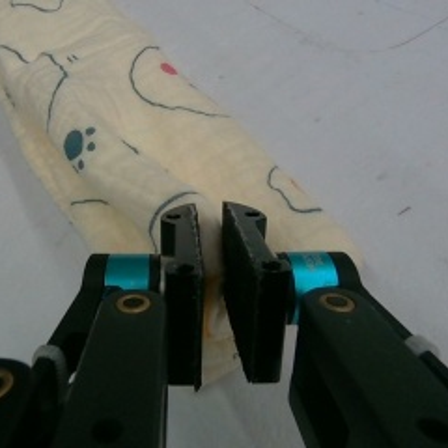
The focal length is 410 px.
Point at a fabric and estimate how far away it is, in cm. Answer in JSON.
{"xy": [137, 150], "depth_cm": 15.2}
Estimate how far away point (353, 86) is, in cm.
16.1
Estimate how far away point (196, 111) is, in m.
0.165
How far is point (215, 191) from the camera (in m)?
0.140
